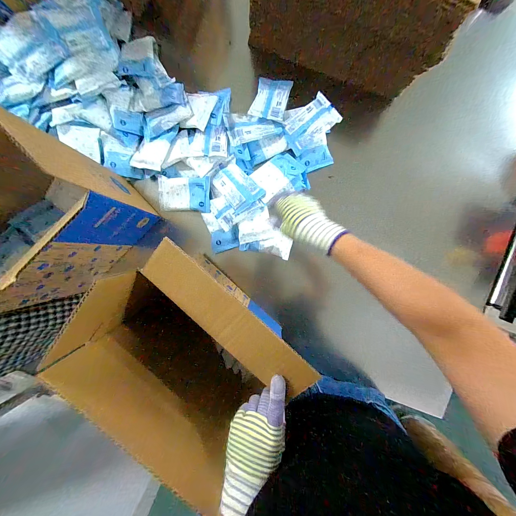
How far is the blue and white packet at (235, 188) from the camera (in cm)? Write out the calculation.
Edge pixels: (219, 170), (252, 203)
True size ≈ 11.1 cm
Size in the image = √((252 - 219)² + (203 - 170)²) = 47 px
Focal length ≈ 220 px
Depth = focal length · true size / size in the image = 220 · 11.1 / 47 = 52.0 cm
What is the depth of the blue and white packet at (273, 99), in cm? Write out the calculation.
Edge pixels: (278, 80), (266, 119)
True size ≈ 10.2 cm
Size in the image = √((278 - 266)² + (119 - 80)²) = 41 px
Depth = focal length · true size / size in the image = 220 · 10.2 / 41 = 54.7 cm
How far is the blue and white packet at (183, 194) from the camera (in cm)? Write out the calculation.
Edge pixels: (158, 194), (209, 194)
True size ≈ 12.5 cm
Size in the image = 209 - 158 = 51 px
Depth = focal length · true size / size in the image = 220 · 12.5 / 51 = 53.9 cm
